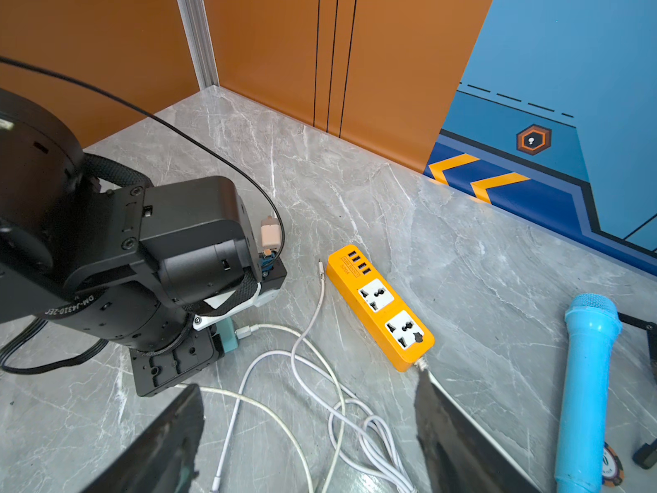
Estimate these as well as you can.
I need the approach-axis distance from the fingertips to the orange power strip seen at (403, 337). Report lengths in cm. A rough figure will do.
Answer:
18 centimetres
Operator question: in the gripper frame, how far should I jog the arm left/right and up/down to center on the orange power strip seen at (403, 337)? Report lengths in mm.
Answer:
right 105 millimetres, down 150 millimetres
